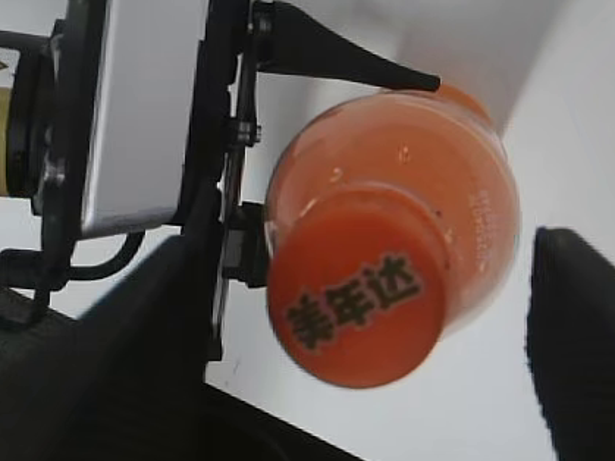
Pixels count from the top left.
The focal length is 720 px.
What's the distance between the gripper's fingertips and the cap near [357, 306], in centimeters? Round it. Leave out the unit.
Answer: 1
